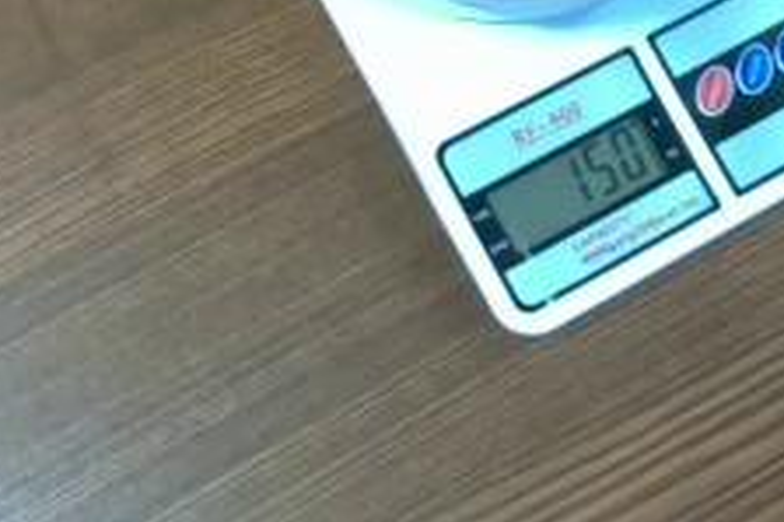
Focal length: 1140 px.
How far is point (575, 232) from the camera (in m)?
0.330
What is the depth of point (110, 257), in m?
0.338
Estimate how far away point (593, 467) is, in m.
0.328
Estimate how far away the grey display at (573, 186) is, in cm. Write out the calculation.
Actual size ≈ 5.1 cm
Edges: (504, 226), (653, 142)
Apparent size = √((653 - 504)² + (226 - 142)²) = 171 px
Depth = focal length · actual size / apparent size = 1140 · 5.1 / 171 = 34.0 cm
